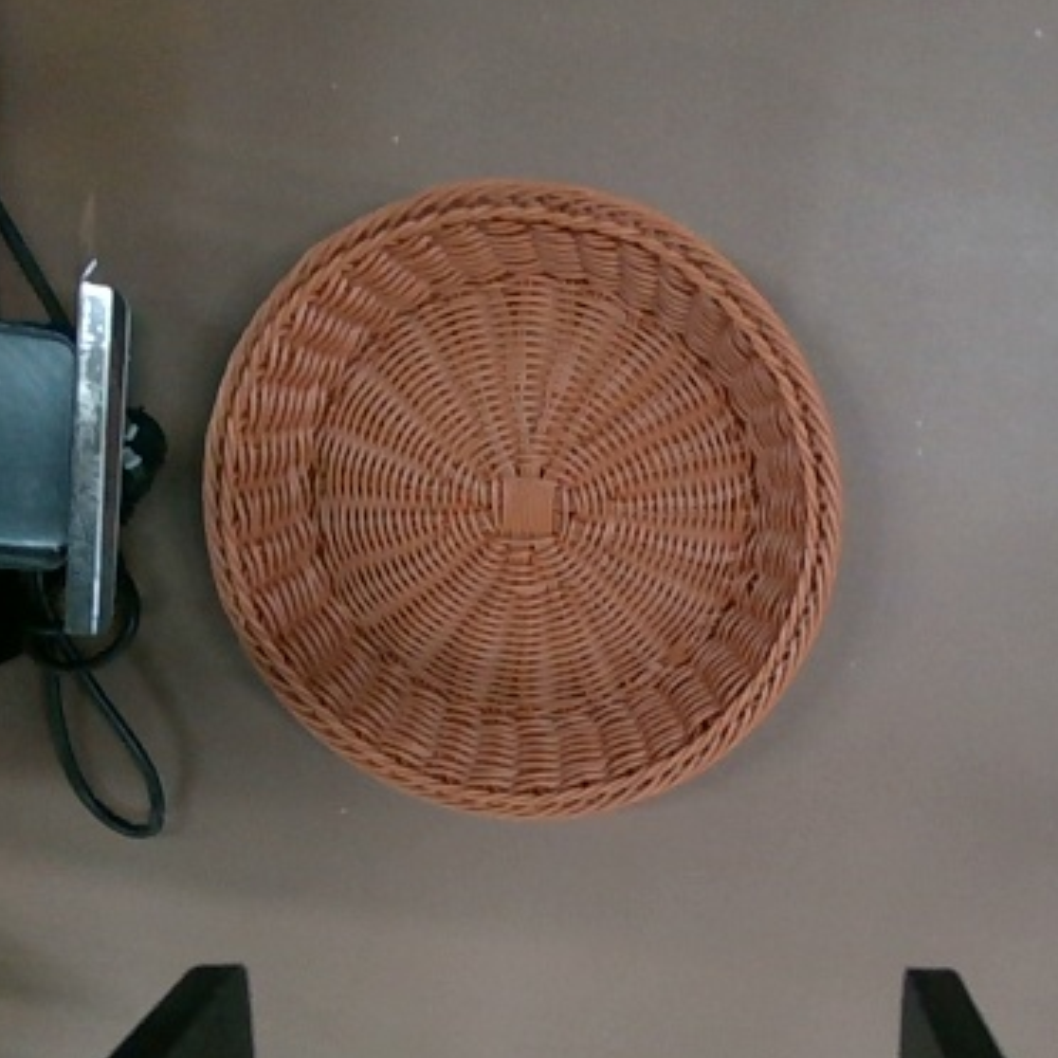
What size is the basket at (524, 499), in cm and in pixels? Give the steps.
Physical size ≈ 28.9 cm
Edges: (206, 499), (840, 499)
Apparent size = 840 − 206 = 634 px
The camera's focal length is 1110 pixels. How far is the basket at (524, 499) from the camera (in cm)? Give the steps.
Distance = focal length × physical size / apparent size = 1110 × 28.9 / 634 = 50.6 cm
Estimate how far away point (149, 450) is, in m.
0.54
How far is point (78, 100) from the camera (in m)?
0.51
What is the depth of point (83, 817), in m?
0.60
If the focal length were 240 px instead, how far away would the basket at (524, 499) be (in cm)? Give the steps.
Distance = focal length × physical size / apparent size = 240 × 28.9 / 634 = 10.9 cm
